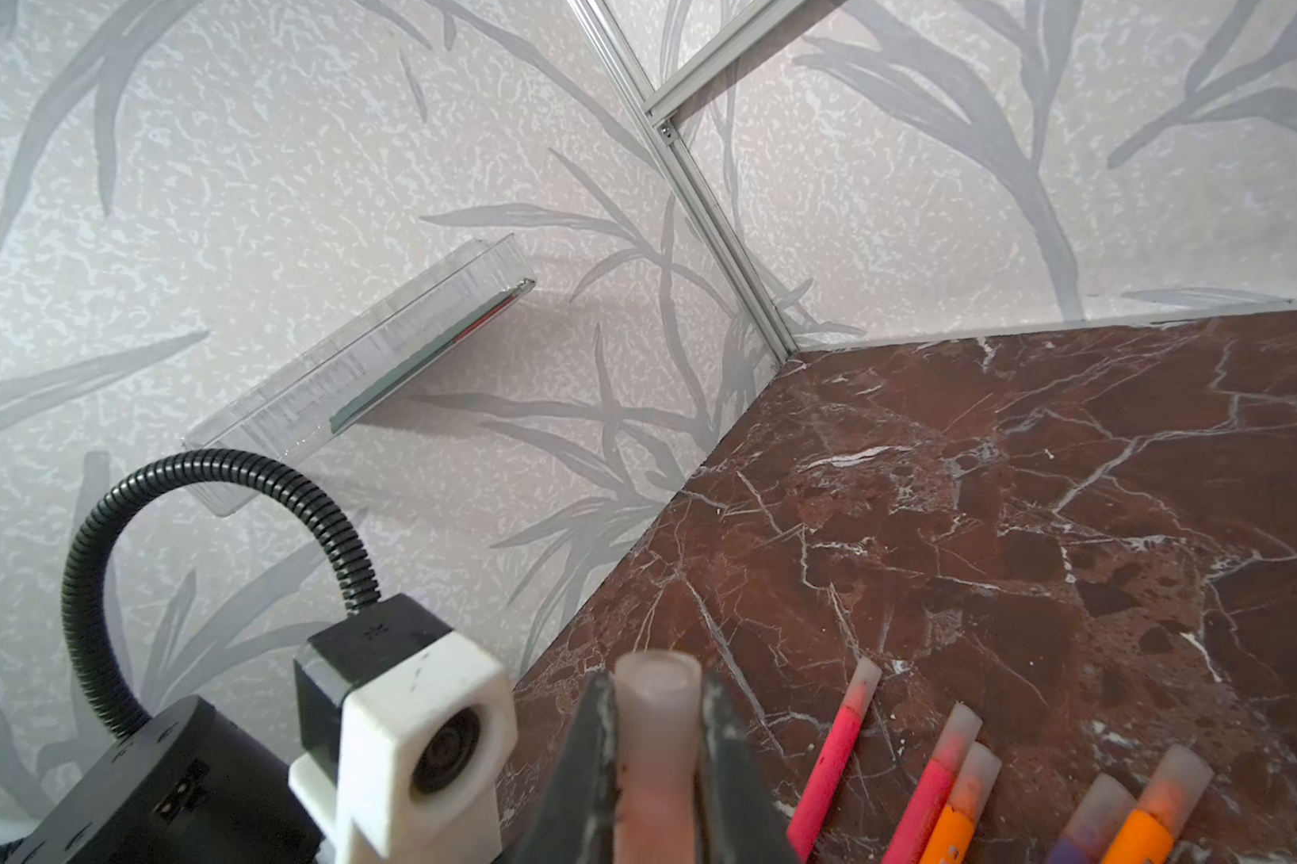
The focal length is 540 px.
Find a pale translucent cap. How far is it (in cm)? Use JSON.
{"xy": [1183, 776], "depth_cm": 24.3}
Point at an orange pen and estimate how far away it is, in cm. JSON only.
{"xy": [981, 766], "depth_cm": 29.0}
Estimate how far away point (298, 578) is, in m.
0.568
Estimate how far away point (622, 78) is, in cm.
72.9
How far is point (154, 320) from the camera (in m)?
0.510
